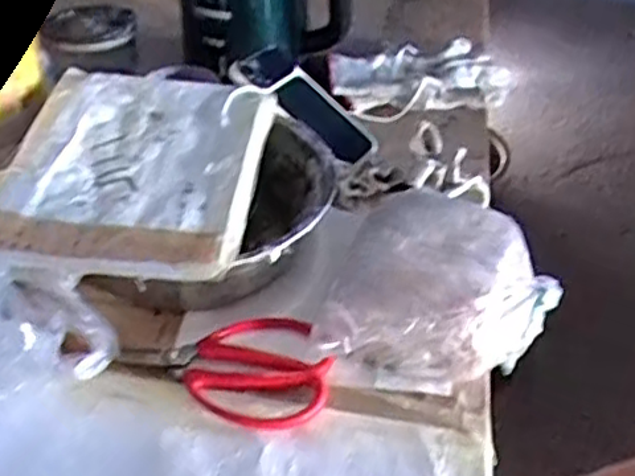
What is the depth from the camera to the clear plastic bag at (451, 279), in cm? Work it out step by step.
Edges: (326, 292), (563, 292)
Physical size across the line of sight: about 16.7 cm
Size in the image = 563 - 326 = 237 px
Focal length: about 770 px
Depth = focal length * physical size / size in the image = 770 * 16.7 / 237 = 54.3 cm
